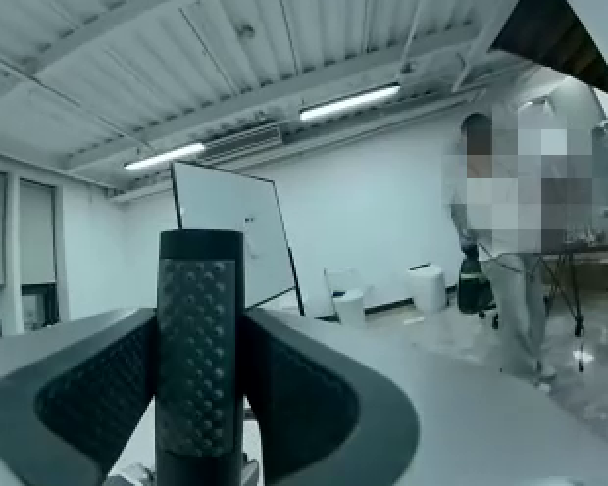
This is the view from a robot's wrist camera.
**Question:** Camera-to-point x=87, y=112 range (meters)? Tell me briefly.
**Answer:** The depth is 2.18 m.

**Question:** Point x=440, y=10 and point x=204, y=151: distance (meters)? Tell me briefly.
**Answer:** About 3.41 m, straight-line.

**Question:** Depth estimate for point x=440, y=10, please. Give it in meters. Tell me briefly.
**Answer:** Estimated at 2.51 m.

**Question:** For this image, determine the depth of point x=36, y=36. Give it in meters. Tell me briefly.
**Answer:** Looks like 1.20 m.

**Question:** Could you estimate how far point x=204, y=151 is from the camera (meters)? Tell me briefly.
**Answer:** Its depth is about 3.94 m.

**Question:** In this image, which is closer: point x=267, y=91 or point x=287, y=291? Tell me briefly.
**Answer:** Point x=287, y=291 is closer.

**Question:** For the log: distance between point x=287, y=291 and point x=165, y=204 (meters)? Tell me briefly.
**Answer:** Roughly 3.25 m in a straight line.

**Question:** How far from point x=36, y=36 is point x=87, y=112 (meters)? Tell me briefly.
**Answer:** My estimate is 1.03 m.

